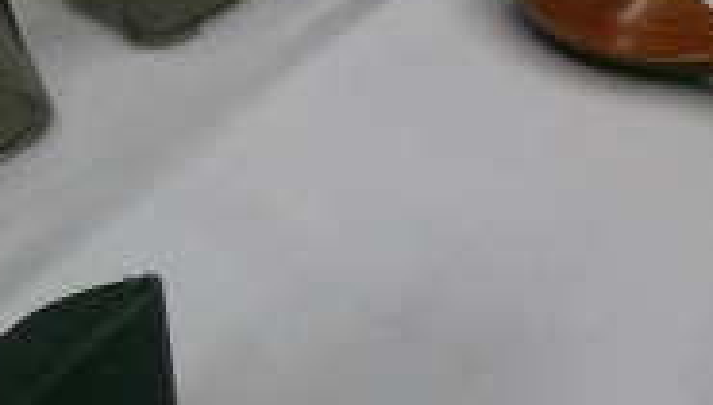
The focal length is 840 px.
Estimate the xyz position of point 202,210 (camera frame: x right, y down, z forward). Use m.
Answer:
(-0.032, 0.002, 0.188)

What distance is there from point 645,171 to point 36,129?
13.9cm

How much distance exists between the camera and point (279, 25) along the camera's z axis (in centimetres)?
23.2

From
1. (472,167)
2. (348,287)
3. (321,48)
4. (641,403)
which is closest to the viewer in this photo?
(641,403)

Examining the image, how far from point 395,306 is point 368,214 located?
2.5cm

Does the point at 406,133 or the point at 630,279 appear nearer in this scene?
the point at 630,279

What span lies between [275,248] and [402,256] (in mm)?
26

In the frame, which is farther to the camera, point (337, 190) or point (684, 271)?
point (337, 190)

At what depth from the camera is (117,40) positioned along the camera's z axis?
231 mm

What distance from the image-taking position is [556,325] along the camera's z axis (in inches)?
6.30

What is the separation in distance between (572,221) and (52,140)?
11.9 centimetres

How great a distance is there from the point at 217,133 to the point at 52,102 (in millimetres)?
42

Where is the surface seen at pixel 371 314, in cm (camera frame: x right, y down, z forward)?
(0.4, 2.2, 16.6)

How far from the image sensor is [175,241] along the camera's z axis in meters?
0.183

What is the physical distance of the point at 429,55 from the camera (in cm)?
22.0

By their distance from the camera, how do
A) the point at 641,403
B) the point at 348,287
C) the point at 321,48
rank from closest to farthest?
the point at 641,403
the point at 348,287
the point at 321,48

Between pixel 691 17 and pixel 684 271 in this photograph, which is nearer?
pixel 684 271

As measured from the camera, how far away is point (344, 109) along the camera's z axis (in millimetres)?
208

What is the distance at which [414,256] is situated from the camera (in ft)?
0.575

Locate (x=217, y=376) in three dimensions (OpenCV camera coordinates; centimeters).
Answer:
(-2.5, 3.2, 15.9)

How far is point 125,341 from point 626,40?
0.162 m

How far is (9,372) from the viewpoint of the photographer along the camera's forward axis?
0.070 m

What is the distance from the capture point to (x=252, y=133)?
0.669 feet
